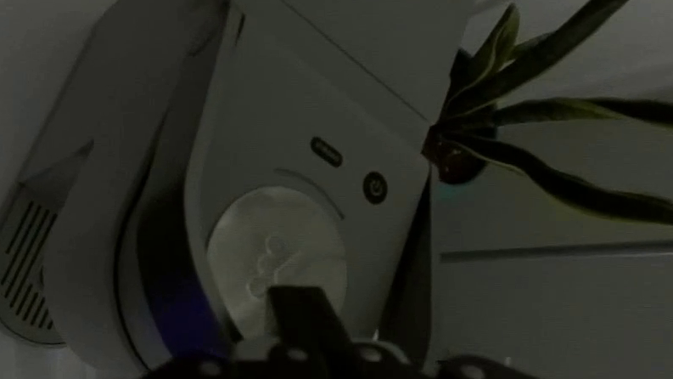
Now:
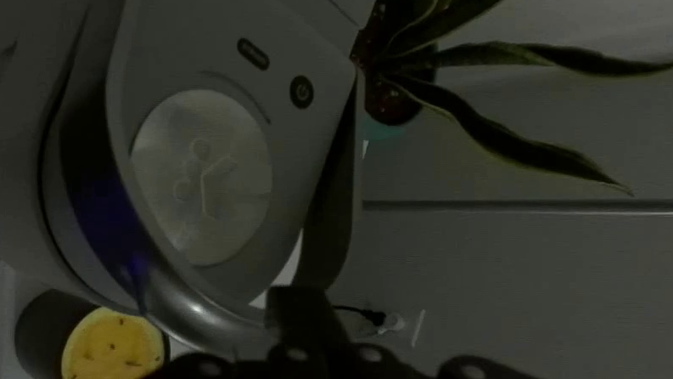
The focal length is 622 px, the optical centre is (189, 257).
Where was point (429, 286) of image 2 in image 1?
[511, 334]
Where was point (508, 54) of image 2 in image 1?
[576, 110]
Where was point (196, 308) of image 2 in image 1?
out of view
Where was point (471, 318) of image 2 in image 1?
[563, 365]
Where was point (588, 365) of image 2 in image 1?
out of view
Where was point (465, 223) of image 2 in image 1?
[543, 265]
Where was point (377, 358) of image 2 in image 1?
on the gripper
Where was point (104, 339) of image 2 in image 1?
out of view
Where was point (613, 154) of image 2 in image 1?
out of view
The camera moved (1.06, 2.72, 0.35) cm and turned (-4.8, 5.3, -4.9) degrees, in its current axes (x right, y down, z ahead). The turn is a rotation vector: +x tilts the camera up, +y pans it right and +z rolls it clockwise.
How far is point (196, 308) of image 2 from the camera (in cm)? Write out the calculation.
Same point in image 1: out of view, so can't triangulate
Estimated depth ~ 18.9 cm
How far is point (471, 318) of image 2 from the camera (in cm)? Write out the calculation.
Same point in image 1: (563, 365)
Lens distortion: small
With the camera's turn undone = (563, 365) rotated by (4.8, -5.3, 4.9) degrees = (477, 335)
Disparity in y = 335 - 318 = 17 px
Pixels from centre = 335 - 257 = 78 px
Depth = (focal length * move down - pixels from centre * move ahead) / disparity = (622 * 2.72 - 78 * 0.35) / 17 = (1691.84 - 27.3) / 17 = 1664.54 / 17 = 97.9 cm
